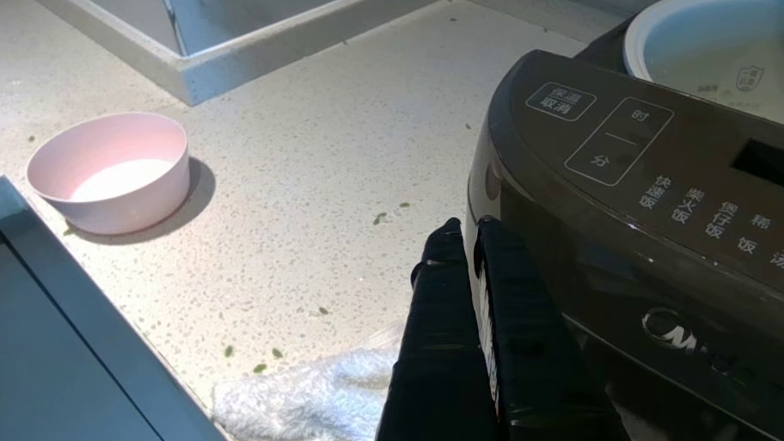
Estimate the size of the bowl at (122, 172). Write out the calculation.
Physical size ≈ 11.5 cm
Endpoints: (30, 183), (187, 166)
Size in pixels = √((187 - 30)² + (183 - 166)²) = 158 px
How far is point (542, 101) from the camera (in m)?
0.204
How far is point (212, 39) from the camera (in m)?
0.560
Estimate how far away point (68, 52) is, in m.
0.643
